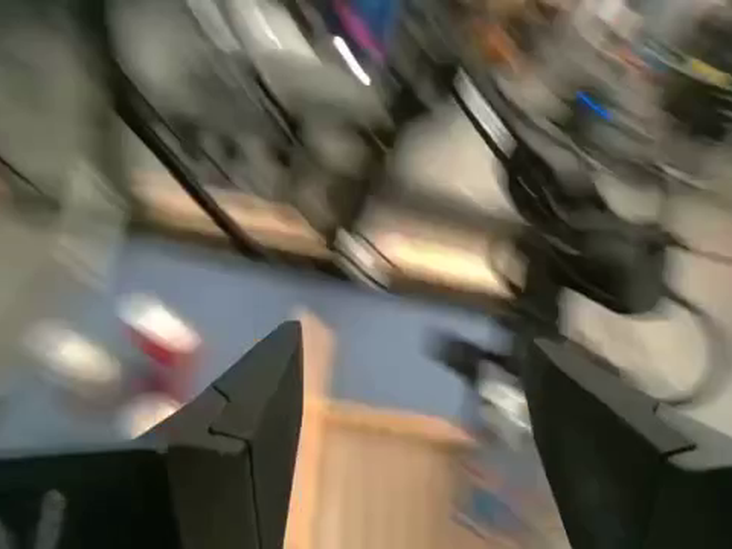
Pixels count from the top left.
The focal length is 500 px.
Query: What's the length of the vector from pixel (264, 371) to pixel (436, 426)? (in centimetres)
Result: 63.7 cm
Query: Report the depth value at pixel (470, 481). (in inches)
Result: 25.1 in
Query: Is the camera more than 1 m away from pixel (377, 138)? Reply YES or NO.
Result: NO
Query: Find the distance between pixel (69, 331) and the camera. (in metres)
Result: 0.635 m
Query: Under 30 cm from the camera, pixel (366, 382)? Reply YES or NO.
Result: NO
